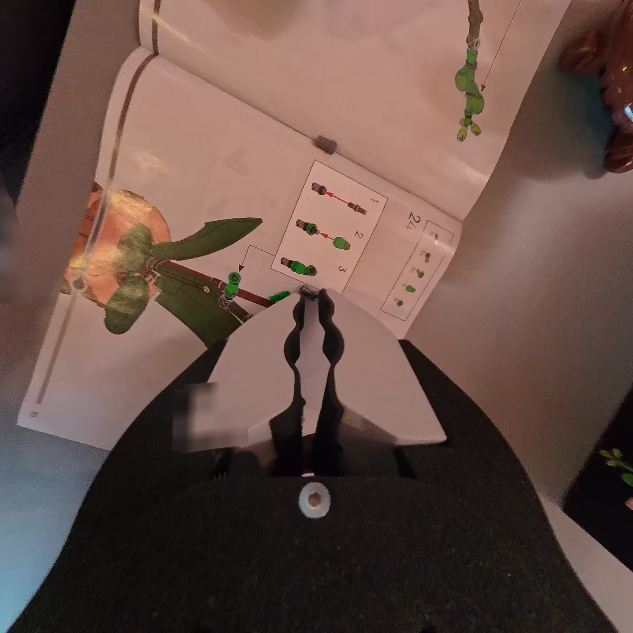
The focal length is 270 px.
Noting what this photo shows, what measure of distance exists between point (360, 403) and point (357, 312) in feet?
0.149

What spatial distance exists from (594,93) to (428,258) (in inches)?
4.96

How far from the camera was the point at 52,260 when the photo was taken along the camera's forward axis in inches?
5.11

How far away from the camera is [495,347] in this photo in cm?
16.8

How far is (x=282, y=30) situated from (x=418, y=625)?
0.653ft

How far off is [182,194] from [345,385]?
12.3 cm

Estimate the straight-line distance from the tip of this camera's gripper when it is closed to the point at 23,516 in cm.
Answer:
20.5

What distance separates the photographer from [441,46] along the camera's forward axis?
0.437 ft

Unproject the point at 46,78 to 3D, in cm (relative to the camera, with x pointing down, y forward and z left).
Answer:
(-18.2, 20.3, 20.7)

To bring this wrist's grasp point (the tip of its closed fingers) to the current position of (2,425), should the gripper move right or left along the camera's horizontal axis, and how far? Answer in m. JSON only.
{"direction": "left", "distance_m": 0.164}

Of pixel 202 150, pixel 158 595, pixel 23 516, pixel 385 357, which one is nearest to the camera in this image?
pixel 158 595

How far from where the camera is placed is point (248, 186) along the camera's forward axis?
0.134 metres

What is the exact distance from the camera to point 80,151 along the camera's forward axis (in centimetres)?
12.4

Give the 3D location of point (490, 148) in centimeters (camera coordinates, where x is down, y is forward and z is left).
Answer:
(-9.2, 14.5, -9.5)

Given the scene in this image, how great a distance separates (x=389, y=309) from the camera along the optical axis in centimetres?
15.5

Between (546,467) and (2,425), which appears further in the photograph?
(546,467)

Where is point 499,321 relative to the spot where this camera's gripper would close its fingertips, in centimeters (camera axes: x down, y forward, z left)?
(1.4, 2.2, -11.5)

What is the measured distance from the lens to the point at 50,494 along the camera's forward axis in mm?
149

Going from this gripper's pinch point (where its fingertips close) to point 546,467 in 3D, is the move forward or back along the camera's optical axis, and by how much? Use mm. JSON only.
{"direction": "forward", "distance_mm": 46}

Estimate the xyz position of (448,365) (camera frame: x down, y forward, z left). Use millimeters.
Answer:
(30, 166, -83)

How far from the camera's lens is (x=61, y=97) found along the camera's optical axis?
11.9 cm

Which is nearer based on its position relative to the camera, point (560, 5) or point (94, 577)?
point (94, 577)

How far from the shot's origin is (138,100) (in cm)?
12.2

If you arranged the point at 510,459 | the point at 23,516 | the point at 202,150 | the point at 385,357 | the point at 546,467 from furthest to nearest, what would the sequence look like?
1. the point at 546,467
2. the point at 23,516
3. the point at 202,150
4. the point at 385,357
5. the point at 510,459

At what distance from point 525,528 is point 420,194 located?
0.144 metres

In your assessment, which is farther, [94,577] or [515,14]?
[515,14]

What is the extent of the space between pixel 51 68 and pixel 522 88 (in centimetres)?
32.5
